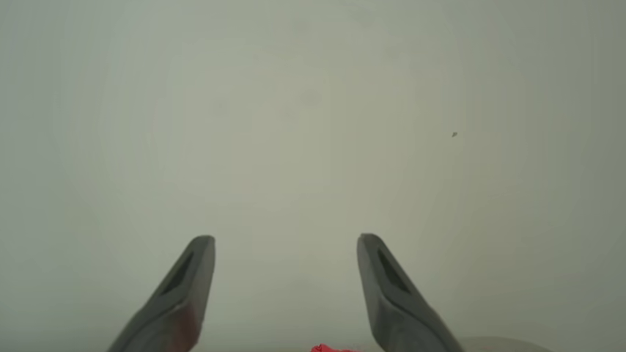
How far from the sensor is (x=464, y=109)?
0.438 m

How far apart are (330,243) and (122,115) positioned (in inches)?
11.71

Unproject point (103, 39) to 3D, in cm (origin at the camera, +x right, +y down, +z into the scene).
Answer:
(-22.8, -14.9, 39.1)

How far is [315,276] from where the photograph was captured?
0.483 meters

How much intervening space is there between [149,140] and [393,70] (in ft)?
0.966

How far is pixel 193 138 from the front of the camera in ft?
1.395

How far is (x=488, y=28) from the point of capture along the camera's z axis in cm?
41.5

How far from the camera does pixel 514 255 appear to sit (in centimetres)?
49.1

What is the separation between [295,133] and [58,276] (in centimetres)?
37.0

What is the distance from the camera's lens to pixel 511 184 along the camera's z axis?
1.526ft

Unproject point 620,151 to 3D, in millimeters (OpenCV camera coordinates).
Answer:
(385, -31, 458)

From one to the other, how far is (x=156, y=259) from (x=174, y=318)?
0.431 meters

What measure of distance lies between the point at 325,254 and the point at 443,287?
174mm

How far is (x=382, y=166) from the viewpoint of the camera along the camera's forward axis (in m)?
0.450

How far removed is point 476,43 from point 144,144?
39.6 cm

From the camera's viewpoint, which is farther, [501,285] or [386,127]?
[501,285]

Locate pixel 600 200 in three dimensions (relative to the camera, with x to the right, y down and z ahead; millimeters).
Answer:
(375, 32, 475)

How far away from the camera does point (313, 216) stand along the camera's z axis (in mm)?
462

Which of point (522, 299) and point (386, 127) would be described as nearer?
point (386, 127)

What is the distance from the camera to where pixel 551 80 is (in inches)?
17.04

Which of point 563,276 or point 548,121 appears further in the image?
point 563,276
